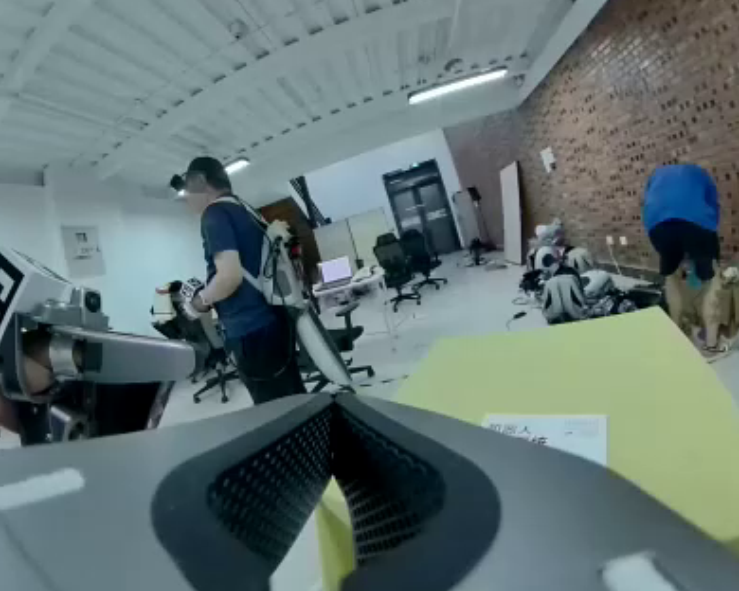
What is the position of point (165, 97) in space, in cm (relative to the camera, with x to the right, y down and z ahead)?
(-185.2, -178.6, 185.3)

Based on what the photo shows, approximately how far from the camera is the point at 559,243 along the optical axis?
3.512 m

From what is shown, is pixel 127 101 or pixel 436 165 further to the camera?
pixel 436 165

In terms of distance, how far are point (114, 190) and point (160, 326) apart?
1.903 metres

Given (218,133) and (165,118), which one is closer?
(165,118)

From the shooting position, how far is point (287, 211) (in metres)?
4.929

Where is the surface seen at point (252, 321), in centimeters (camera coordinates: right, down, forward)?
(-45.1, 10.7, 106.4)

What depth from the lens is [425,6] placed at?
1.636m

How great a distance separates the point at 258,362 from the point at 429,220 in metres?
4.697

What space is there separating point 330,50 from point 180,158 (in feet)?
8.428

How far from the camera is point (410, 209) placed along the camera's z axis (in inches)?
201.33

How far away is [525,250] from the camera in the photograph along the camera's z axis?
4.696 m

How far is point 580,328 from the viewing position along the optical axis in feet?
2.090

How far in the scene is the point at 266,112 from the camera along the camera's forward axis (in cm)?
281.2

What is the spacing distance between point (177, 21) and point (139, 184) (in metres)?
2.860

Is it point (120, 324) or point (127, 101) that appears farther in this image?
point (120, 324)

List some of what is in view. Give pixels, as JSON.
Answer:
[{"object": "book", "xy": [544, 438]}]

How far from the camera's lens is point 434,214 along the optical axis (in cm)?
517.7
